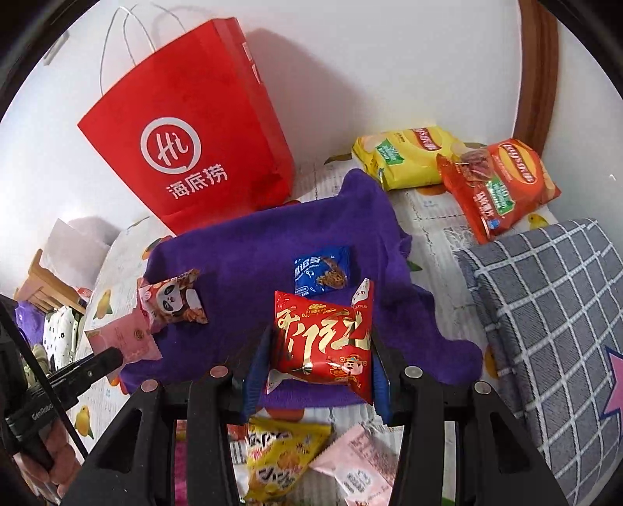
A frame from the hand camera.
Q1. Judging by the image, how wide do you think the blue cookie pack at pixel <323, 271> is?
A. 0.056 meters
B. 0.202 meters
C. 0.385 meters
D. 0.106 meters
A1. A.

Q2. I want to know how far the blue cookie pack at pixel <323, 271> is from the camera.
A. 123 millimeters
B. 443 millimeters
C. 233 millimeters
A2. C.

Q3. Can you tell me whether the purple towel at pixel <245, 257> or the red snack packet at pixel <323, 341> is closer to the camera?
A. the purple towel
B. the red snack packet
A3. B.

